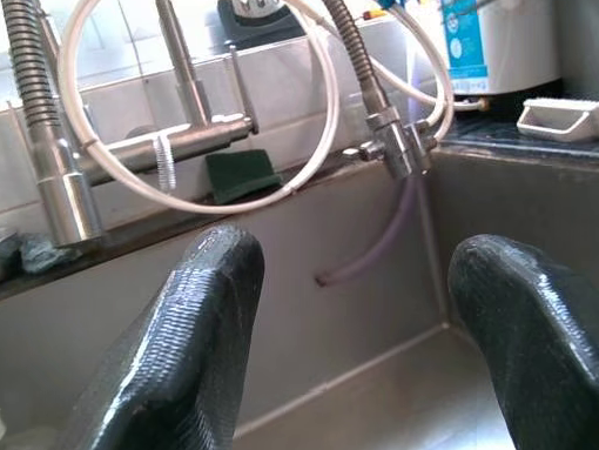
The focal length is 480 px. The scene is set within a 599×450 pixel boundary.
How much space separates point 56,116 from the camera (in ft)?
0.76

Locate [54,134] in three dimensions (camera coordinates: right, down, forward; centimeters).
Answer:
(-11.6, -4.3, 22.7)

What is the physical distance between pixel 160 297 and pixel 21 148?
42.4 centimetres

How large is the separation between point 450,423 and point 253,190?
0.942 feet

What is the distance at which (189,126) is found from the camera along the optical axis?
0.42 meters

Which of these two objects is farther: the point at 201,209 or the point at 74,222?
the point at 201,209

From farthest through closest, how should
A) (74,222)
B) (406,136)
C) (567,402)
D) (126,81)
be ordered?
(126,81) → (406,136) → (74,222) → (567,402)

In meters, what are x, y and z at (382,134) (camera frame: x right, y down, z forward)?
(0.061, -0.066, 0.337)

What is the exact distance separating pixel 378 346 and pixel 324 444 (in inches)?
5.04

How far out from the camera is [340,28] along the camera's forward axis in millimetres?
328

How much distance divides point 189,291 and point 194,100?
0.37 m

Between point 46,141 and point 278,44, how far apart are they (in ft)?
1.03

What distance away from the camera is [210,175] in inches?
18.23

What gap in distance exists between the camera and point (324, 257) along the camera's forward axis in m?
0.48

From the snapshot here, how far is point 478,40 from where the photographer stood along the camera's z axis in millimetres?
435

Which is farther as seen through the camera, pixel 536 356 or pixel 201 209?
pixel 201 209

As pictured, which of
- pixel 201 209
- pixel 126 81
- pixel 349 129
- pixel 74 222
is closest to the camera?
pixel 74 222

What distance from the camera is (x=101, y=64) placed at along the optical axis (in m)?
0.46

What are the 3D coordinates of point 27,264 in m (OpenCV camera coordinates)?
(-0.216, 0.032, 0.384)

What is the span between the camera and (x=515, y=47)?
0.41 metres

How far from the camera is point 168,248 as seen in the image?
1.368ft

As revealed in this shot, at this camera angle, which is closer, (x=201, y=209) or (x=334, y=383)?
(x=201, y=209)

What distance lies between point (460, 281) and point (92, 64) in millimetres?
460
